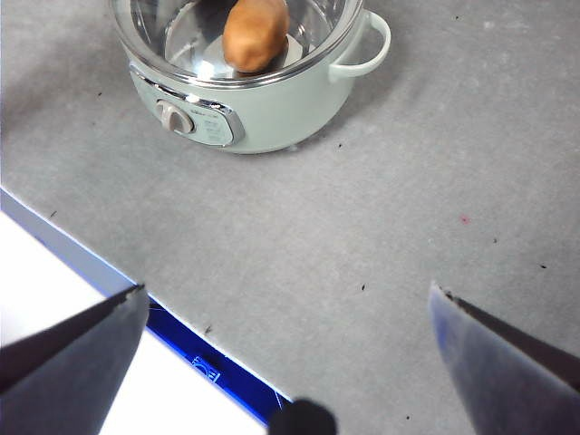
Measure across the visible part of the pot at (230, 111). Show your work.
Real span ≈ 21.4 cm
Edges: (131, 76), (357, 76)
Apparent span = 357 - 131 = 226 px
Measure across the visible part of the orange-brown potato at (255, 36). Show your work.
Real span ≈ 6.6 cm
Edges: (223, 36), (285, 36)
Apparent span = 285 - 223 = 62 px
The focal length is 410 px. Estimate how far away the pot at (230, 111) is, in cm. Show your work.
Distance = focal length × real span / apparent span = 410 × 21.4 / 226 = 38.8 cm
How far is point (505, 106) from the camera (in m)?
0.48
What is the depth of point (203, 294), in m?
0.42
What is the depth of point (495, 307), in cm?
41.2
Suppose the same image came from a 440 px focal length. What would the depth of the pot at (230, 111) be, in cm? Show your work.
Distance = focal length × real span / apparent span = 440 × 21.4 / 226 = 41.7 cm
